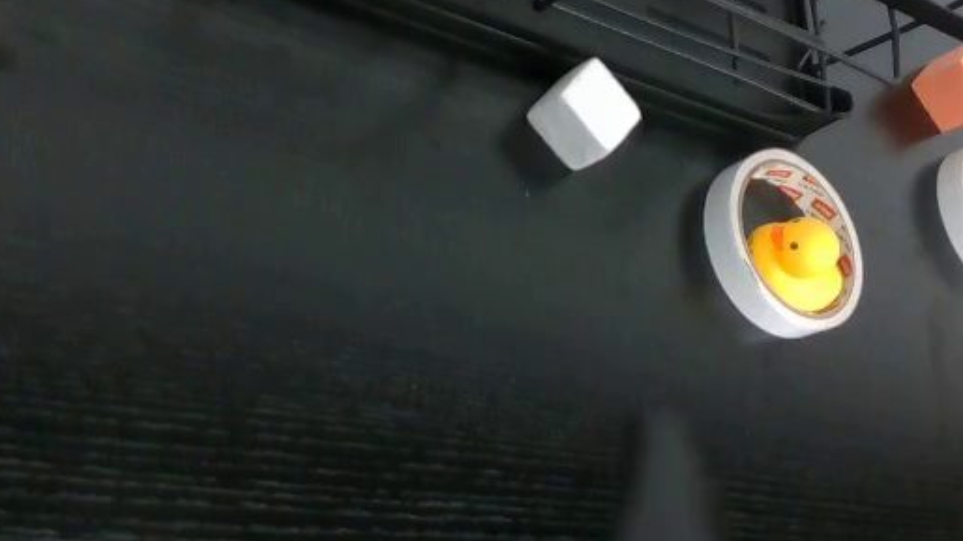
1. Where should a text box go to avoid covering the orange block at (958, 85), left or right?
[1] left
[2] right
1
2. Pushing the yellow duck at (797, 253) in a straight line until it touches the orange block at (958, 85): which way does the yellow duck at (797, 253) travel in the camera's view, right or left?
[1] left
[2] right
2
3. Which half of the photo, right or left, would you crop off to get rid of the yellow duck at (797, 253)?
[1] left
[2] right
2
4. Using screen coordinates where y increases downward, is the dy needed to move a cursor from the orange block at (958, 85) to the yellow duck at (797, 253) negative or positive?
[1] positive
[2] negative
1
